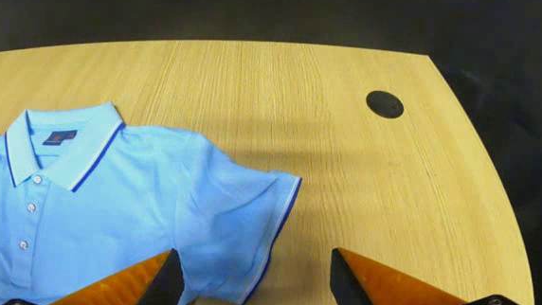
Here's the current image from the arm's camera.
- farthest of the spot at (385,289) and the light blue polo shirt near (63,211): light blue polo shirt near (63,211)
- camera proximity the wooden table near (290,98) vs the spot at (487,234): spot at (487,234)
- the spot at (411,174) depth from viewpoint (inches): 12
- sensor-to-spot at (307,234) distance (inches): 10
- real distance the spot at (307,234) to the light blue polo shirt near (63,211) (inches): 9
